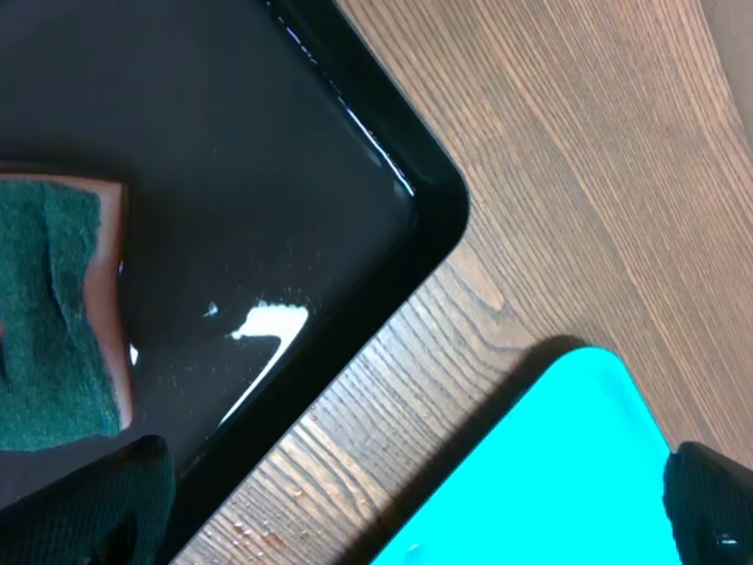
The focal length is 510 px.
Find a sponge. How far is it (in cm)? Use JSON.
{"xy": [30, 226], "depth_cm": 16.1}
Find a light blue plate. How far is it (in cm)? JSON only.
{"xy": [549, 499], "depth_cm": 33.4}
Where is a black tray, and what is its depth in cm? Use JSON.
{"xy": [221, 102], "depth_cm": 20.9}
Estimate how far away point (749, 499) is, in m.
0.073
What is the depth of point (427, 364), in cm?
27.8
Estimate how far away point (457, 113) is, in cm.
27.0
